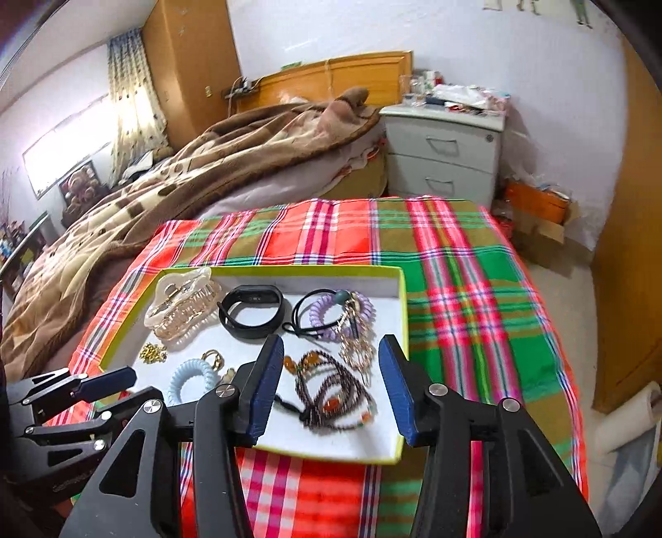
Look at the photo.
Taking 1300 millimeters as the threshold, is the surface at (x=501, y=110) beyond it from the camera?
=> no
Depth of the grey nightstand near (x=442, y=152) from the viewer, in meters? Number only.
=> 0.676
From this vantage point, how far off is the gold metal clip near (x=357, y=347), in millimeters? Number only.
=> 190
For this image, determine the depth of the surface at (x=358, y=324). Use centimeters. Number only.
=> 20.1
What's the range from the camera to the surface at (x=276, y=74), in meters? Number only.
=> 1.258
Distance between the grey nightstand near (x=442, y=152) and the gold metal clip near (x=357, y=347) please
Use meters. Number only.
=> 0.740
